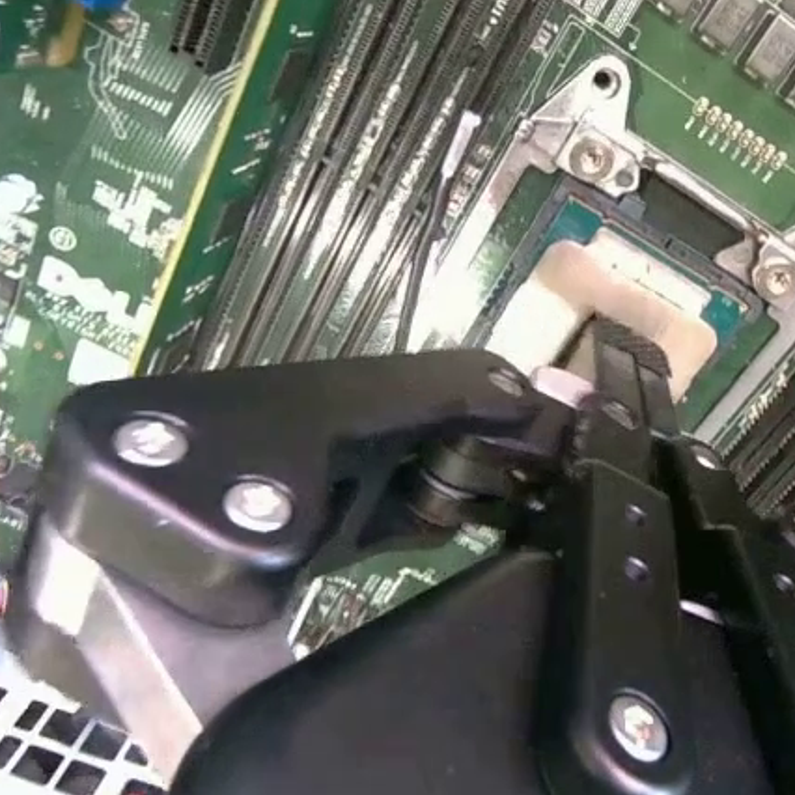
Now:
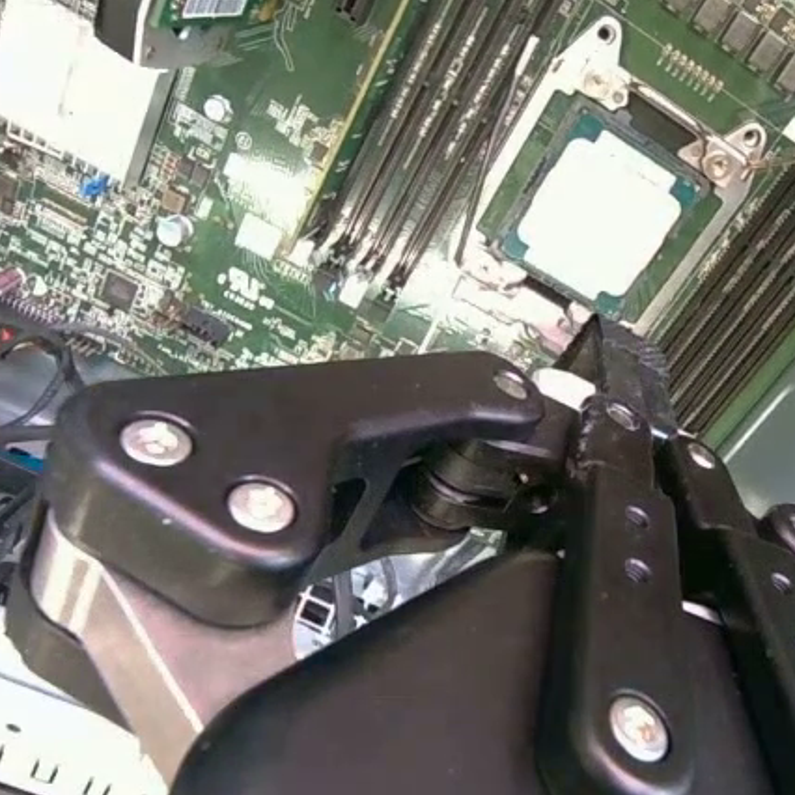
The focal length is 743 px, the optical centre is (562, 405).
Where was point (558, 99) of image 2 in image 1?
[533, 180]
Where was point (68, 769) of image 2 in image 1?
out of view
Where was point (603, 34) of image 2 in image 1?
[601, 82]
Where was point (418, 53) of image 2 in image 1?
[314, 112]
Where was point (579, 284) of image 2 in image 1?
hidden
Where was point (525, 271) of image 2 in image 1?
hidden
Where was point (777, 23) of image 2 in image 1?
out of view
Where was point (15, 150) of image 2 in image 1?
out of view
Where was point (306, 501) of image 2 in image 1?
on the gripper
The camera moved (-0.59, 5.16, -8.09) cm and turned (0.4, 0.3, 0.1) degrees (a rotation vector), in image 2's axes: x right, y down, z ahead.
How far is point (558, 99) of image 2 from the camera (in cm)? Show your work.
Same point in image 1: (533, 180)
Lens distortion: small
Corrected for the turn = (533, 180) rotated by (-0.4, -0.3, -0.1) degrees = (529, 186)
Disparity in y = 186 − 99 = 87 px
Pixels from centre = 186 − 405 = -219 px
Depth = (focal length × move down − pixels from centre × move ahead) ÷ disparity = (743 × 5.16 − (-219) × (-8.09)) ÷ 87 = (3833.88 − 1771.71) ÷ 87 = 2062.17 ÷ 87 = 23.7 cm
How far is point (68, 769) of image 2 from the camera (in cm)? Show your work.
Same point in image 1: out of view, so can't triangulate
Estimated depth ≈ 26.4 cm
